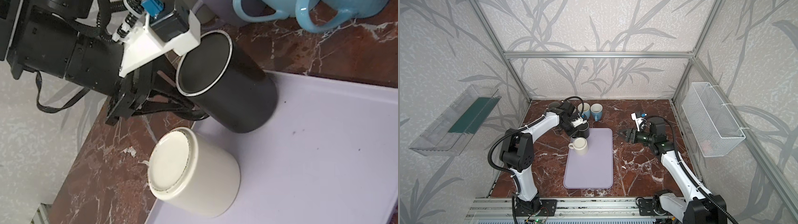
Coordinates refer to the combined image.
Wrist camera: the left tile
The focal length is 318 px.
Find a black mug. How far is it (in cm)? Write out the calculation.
Pixel: (242, 96)
Endpoints: (203, 110), (252, 60)
Size in pixels = √((252 − 203)² + (110 − 60)²) = 70 px
Actual size ≈ 7.5 cm
Distance from the camera = focal length × actual size ÷ size in pixels = 318 × 7.5 ÷ 70 = 34.1 cm
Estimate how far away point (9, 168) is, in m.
0.763
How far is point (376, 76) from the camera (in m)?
0.315
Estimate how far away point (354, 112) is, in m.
0.312
